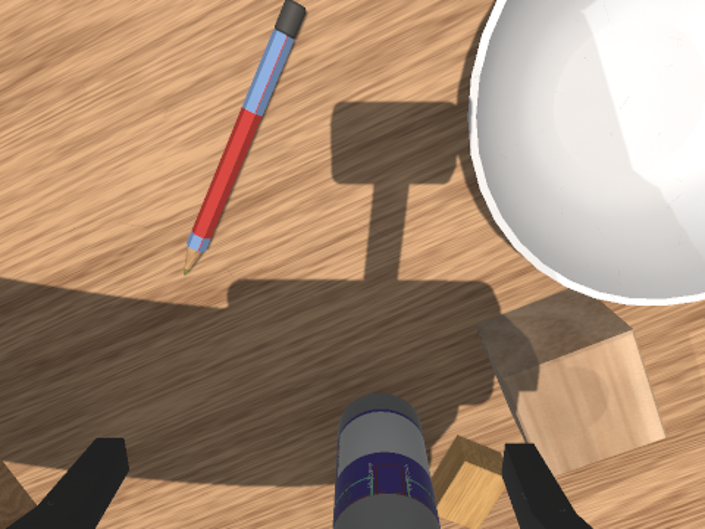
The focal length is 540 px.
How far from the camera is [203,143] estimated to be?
0.807ft

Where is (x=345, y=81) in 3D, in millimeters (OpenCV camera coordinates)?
(-3, -81, 237)

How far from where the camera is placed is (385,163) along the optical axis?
0.815ft

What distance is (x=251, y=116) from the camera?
234 millimetres

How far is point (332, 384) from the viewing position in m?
0.284

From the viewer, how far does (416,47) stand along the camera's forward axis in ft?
0.764

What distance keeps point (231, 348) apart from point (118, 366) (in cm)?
6.1

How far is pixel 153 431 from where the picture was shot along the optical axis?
0.294m

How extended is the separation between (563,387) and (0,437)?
0.962ft

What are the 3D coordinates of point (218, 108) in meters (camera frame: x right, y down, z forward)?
(-0.060, -0.070, 0.241)

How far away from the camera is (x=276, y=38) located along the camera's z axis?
8.81 inches

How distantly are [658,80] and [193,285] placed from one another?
0.233 m

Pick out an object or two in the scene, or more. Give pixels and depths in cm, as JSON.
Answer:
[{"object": "block", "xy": [573, 379], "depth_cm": 22.0}, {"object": "pencil", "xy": [244, 128], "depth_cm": 23.5}, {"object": "bowl", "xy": [652, 140], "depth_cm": 24.0}, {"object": "bottle", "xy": [382, 468], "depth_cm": 22.9}]

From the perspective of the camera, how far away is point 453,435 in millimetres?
293
